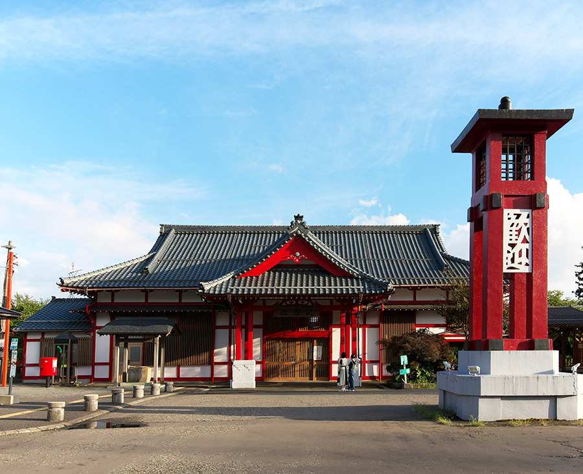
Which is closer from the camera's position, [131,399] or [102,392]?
[131,399]

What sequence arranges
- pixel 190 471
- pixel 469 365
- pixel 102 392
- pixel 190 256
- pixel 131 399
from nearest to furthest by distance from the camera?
pixel 190 471
pixel 469 365
pixel 131 399
pixel 102 392
pixel 190 256

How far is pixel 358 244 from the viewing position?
1061 inches

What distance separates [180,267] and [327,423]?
14.9 metres

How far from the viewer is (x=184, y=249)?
26.2 m

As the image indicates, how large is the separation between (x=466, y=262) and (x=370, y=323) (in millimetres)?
5263

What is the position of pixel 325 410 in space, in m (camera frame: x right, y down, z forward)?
(0.81, 4.12, 12.43)

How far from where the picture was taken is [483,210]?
11344 millimetres

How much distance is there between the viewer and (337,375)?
2155cm

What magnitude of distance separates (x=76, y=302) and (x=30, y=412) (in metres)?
13.6

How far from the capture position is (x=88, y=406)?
12.6 metres

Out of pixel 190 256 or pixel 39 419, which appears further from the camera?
pixel 190 256

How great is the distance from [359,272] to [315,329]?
3520mm

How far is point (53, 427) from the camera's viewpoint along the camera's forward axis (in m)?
10.5

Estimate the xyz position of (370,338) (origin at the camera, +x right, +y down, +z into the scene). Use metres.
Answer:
(3.35, 4.34, 22.25)

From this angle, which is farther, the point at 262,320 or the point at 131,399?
the point at 262,320

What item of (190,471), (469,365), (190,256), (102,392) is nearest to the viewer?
(190,471)

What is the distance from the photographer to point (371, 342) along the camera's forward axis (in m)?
22.2

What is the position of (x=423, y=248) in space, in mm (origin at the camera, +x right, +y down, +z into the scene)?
(6588, 566, 26156)

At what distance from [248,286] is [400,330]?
7467 mm

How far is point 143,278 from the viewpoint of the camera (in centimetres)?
2223

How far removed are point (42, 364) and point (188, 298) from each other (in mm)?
6010

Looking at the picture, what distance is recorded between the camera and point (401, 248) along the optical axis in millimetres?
26297
